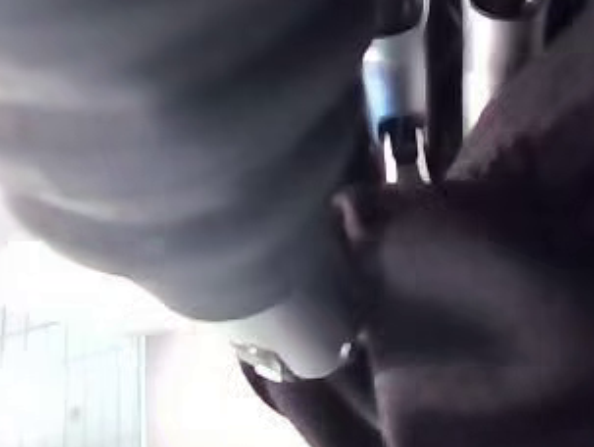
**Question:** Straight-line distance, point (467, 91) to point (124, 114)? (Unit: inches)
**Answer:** About 3.5 inches

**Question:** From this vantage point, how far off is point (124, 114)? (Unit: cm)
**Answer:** About 6.5 centimeters

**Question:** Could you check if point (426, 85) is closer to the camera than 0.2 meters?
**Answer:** Yes

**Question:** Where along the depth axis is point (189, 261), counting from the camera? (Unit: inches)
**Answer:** About 3.2 inches

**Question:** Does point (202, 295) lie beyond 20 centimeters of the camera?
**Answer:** No

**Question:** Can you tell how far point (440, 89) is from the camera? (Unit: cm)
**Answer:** About 14.0 centimeters

